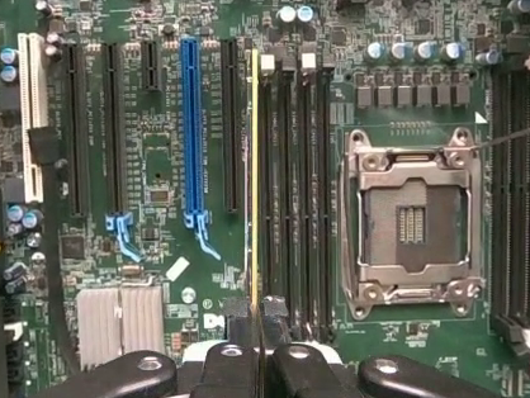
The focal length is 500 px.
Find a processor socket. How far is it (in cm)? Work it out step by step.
Pixel: (412, 199)
Edges: (410, 149), (412, 304)
Size in pixels = √((412 - 410)² + (304 - 149)²) = 155 px
Actual size ≈ 8.3 cm
Depth = focal length · actual size / size in pixels = 500 · 8.3 / 155 = 26.8 cm
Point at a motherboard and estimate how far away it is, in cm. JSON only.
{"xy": [280, 113], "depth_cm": 26.4}
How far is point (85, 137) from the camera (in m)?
0.26
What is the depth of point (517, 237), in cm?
26.6
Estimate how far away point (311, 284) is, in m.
0.27
